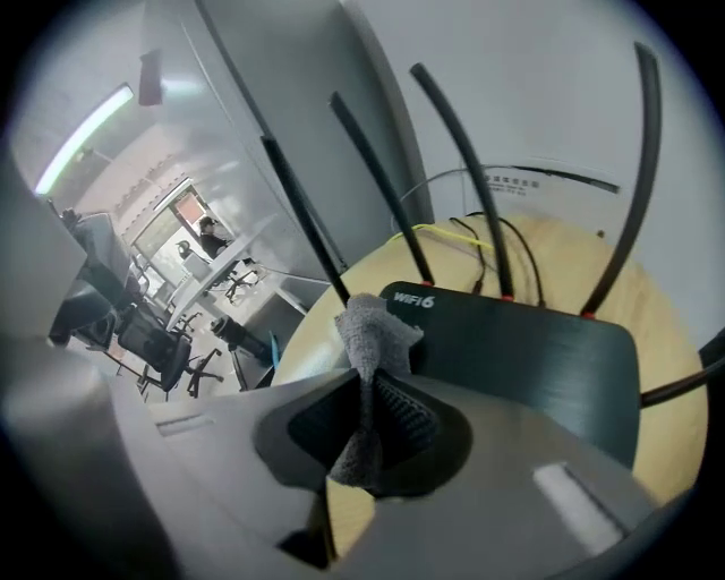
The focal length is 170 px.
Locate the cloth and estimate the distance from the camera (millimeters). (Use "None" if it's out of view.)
(368, 329), 114 mm
